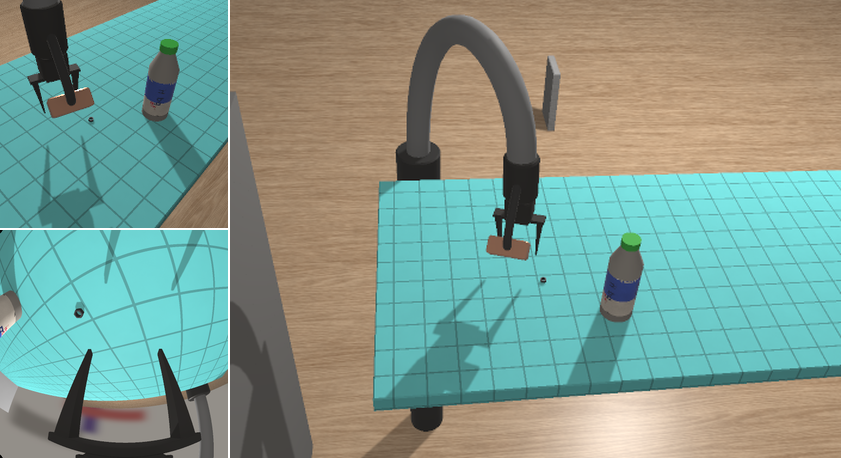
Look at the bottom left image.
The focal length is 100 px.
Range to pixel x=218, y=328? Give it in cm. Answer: 9 centimetres.
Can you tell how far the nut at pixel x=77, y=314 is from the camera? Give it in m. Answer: 0.11 metres.
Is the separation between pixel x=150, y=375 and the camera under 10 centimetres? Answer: No.
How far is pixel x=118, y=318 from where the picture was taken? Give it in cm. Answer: 11 centimetres.
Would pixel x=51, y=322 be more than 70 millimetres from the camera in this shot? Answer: Yes.
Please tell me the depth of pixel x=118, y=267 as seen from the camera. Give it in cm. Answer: 7 centimetres.
